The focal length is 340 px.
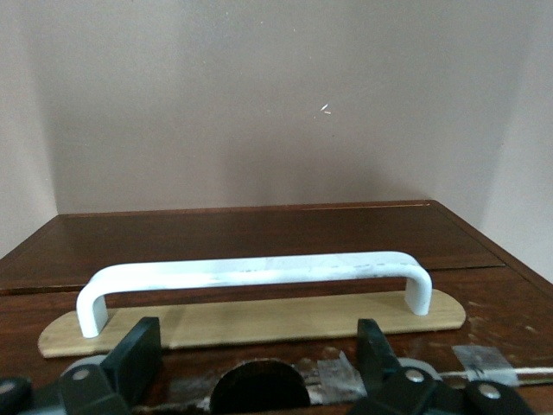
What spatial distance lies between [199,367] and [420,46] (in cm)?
27.5

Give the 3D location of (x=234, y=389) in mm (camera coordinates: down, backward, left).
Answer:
(74, -139, 19)

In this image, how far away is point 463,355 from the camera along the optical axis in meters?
0.149

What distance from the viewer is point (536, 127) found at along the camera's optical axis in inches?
11.84

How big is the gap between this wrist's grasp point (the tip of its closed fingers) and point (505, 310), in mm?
131

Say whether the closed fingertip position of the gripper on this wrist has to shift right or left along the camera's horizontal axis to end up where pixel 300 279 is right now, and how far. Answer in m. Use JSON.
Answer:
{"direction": "right", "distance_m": 0.020}

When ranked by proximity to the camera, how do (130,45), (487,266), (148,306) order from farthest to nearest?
(130,45) > (487,266) > (148,306)

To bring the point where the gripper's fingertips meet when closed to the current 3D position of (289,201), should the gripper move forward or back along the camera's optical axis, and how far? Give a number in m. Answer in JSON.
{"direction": "forward", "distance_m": 0.144}

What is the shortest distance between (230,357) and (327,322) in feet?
0.160

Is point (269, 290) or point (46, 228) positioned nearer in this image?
point (269, 290)

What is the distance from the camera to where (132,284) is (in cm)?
14.4

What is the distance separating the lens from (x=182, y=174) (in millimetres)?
290

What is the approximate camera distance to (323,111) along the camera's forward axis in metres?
0.279

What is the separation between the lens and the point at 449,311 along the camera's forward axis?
0.556ft

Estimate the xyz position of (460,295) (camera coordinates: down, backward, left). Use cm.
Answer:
(4.8, -18.9, -10.3)

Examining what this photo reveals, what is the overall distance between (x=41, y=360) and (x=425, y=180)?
1.013 ft

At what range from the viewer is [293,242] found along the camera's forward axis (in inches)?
9.64

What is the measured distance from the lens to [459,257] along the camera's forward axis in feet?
0.742

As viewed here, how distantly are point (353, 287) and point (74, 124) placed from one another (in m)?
0.247

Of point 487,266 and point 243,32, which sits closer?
point 487,266

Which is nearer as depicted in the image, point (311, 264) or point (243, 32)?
point (311, 264)

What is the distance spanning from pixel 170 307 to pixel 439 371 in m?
0.130

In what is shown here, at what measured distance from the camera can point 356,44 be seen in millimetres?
260

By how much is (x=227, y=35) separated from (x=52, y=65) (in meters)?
0.133

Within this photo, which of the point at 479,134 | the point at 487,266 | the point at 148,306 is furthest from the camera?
the point at 479,134

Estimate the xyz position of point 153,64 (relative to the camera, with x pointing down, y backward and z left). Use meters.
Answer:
(-0.112, -0.253, 0.096)

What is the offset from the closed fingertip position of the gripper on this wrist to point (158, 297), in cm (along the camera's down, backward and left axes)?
(-1.5, -1.9, 5.6)
